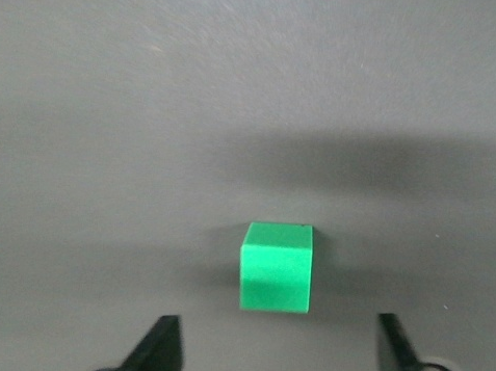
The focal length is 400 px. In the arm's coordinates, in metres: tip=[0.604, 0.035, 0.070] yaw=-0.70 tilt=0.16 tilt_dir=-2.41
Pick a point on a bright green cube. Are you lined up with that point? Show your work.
Bright green cube: at (276, 253)
Going straight down, the gripper lands at: (286, 306)
Gap right in the image ≈ -0.004 m
Gap up in the image ≈ 0.028 m
Image right, in the arm's axes = (cos(yaw), sin(yaw)) = (cos(-0.70), sin(-0.70)) = (0.765, -0.644)
Image up, in the arm's axes = (-sin(yaw), cos(yaw)) = (0.644, 0.765)
Move = gap right * image right + gap up * image up = -0.004 * (0.765, -0.644) + 0.028 * (0.644, 0.765) = (0.015, 0.024) m
New position = tip + move = (0.604, 0.035) + (0.015, 0.024) = (0.619, 0.059) m
Length of the move = sqrt(0.015^2 + 0.024^2) = 0.028 m
Lined up (within 0.02 m)? 0.028 >= 0.02, so no
